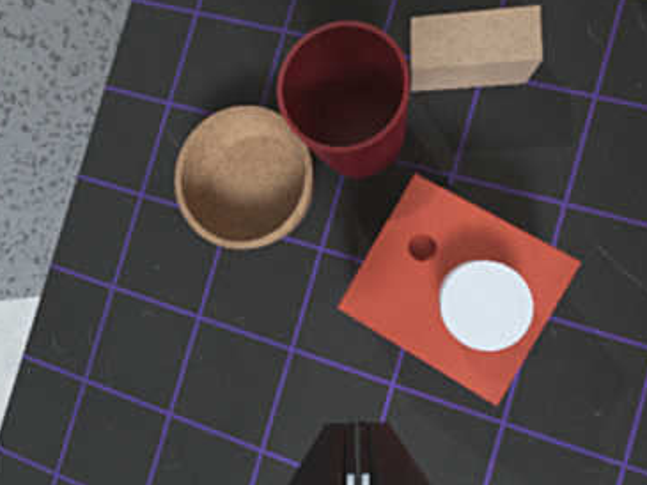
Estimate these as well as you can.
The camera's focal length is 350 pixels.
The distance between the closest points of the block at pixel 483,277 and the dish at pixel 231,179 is 1.5 inches.
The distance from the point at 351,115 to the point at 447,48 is 2.1 inches.
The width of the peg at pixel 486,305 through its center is 1.2 inches.
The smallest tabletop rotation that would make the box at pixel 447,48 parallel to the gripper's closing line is 1 deg.
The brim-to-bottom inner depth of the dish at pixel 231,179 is 0.7 inches.
